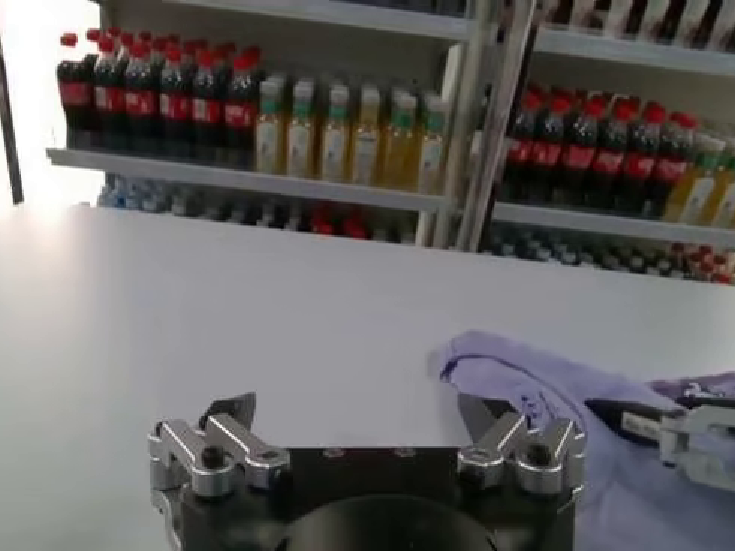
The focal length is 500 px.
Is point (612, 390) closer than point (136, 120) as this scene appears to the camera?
Yes

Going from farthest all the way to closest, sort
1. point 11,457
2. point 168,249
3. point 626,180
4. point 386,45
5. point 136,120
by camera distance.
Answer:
point 386,45 > point 626,180 > point 136,120 > point 168,249 > point 11,457

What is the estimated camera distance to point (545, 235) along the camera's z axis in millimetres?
1395

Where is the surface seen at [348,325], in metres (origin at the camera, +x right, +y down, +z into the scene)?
(-0.018, 0.044, 0.430)

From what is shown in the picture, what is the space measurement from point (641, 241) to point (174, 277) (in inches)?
54.41

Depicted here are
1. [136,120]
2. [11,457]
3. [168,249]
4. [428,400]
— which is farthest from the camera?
[136,120]

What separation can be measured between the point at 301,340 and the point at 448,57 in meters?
1.163

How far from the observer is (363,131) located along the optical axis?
1.081m

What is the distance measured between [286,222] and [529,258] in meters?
0.624

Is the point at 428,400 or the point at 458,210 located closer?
the point at 428,400

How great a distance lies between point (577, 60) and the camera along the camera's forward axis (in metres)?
1.343

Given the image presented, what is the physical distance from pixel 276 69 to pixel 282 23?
13.7cm

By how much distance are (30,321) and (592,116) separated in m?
1.121

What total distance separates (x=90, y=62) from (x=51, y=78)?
680 millimetres

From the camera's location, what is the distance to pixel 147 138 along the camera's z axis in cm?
106.3

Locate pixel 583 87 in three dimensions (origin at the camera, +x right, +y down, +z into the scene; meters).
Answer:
(0.577, -0.505, 1.379)

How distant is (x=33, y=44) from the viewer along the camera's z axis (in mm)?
1457

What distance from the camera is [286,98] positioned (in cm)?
110.9

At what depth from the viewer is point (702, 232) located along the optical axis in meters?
1.186

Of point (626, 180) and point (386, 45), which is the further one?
point (386, 45)

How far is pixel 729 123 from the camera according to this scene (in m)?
1.436

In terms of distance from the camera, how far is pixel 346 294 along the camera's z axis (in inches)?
18.88

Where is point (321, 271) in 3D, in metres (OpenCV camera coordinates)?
(-0.049, -0.004, 0.515)
